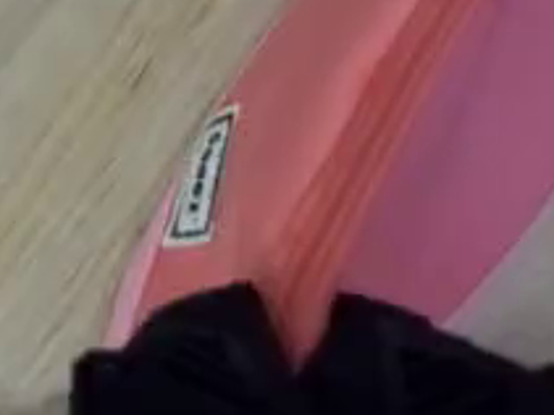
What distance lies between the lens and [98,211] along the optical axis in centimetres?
28.4

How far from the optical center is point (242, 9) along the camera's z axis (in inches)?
12.36

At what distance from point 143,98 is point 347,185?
141 millimetres

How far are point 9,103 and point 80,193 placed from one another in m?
0.037

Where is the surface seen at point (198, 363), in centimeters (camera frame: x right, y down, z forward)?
(-1.1, 2.3, 14.1)

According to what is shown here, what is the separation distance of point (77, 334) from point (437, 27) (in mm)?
141

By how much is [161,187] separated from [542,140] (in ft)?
0.339

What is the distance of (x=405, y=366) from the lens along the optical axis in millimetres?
146

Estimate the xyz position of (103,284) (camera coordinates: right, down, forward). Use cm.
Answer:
(-5.0, 2.3, 27.7)

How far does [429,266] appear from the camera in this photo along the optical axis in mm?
240

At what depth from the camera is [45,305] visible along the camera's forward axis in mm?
271

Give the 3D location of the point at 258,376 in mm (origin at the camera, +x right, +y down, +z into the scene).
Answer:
(-3, 24, 138)

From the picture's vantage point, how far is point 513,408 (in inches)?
5.45

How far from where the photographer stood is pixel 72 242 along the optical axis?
279 mm

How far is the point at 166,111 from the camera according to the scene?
29.8 centimetres

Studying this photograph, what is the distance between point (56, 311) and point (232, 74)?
9.3 cm

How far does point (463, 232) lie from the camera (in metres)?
0.247
